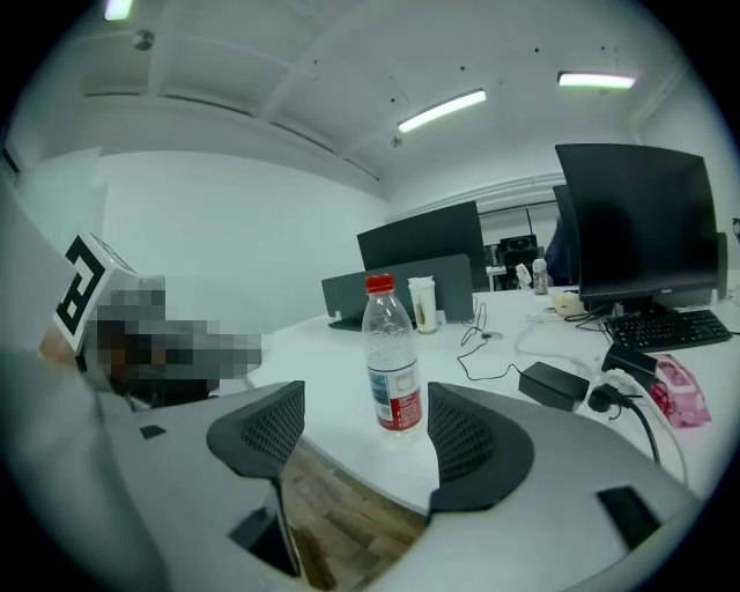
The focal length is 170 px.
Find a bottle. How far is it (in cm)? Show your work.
Position in the image: (393, 371)
Edge pixels: (364, 356), (416, 348)
Size in pixels = √((416 - 364)² + (356 - 348)²) = 53 px
Physical size ≈ 5.8 cm
Depth = focal length × physical size / size in pixels = 170 × 5.8 / 53 = 18.6 cm
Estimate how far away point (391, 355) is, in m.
0.177
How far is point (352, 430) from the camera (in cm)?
23.9
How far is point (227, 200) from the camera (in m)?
1.236
